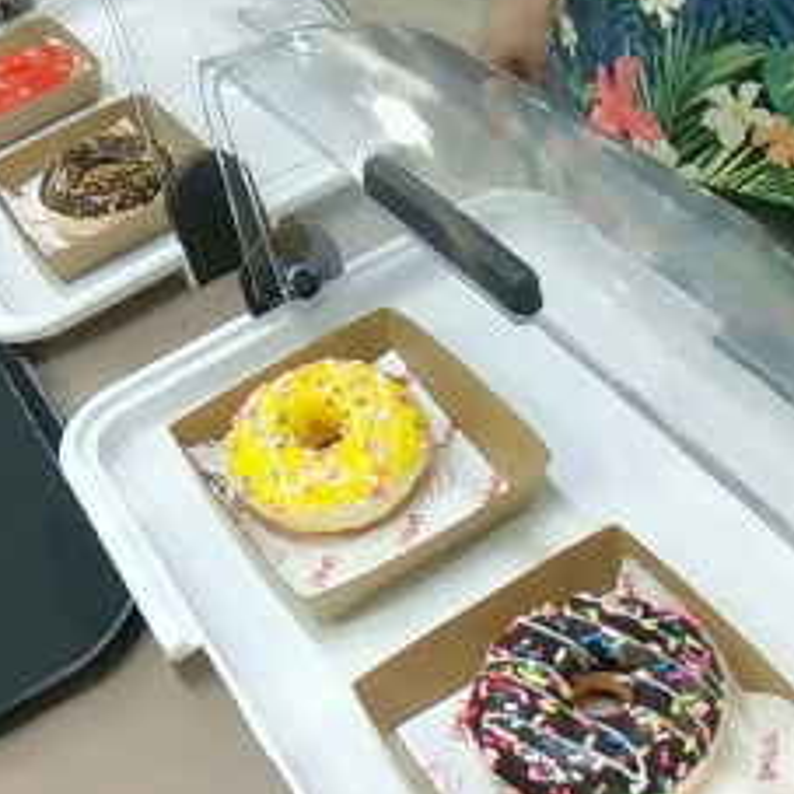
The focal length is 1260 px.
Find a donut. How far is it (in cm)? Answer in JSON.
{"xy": [330, 438], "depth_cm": 58.5}
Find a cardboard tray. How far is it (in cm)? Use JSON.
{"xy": [477, 410], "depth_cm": 56.8}
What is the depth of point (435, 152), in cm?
47.9
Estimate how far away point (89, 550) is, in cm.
61.4
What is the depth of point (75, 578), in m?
0.604
